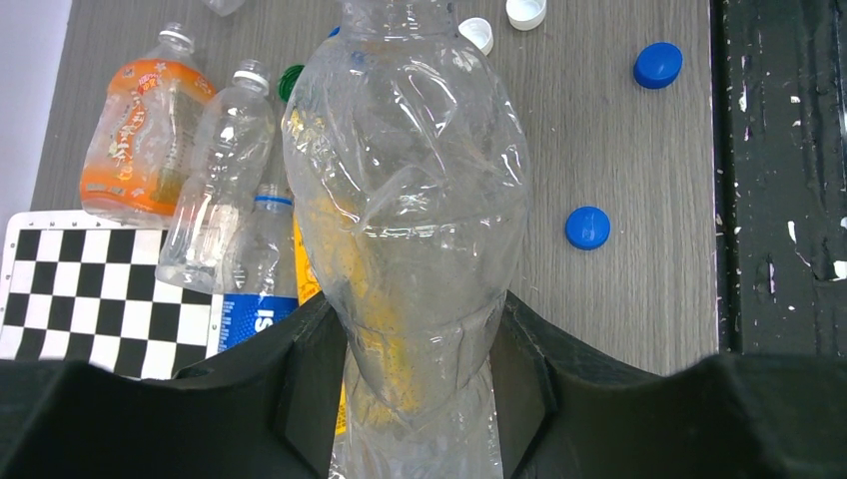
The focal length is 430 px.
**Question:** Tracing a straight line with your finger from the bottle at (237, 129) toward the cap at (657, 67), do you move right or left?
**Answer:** Right.

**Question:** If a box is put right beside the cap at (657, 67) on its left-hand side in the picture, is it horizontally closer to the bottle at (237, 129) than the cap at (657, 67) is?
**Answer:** Yes.

